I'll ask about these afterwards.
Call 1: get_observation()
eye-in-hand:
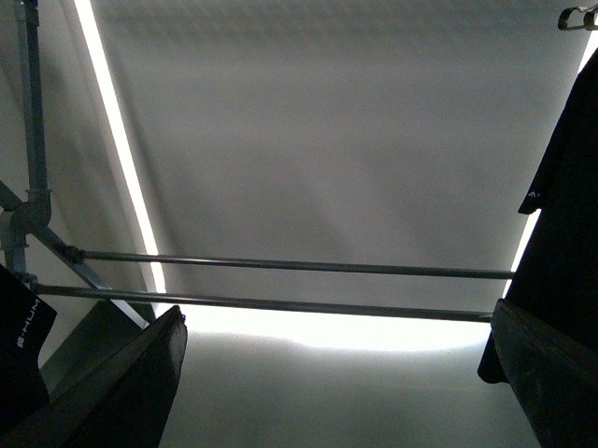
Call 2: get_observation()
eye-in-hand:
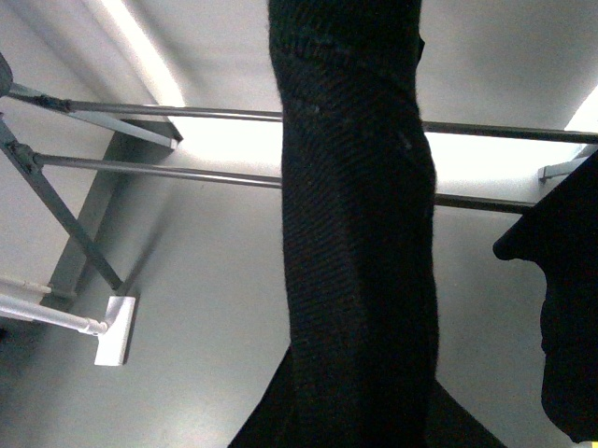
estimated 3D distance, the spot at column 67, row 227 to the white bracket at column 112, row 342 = 47 centimeters.
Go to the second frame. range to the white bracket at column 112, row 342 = 133 centimeters.
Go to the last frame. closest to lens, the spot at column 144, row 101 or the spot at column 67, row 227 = The spot at column 67, row 227.
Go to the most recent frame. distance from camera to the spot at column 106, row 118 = 122 centimeters.
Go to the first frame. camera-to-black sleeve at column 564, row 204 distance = 66 centimeters.
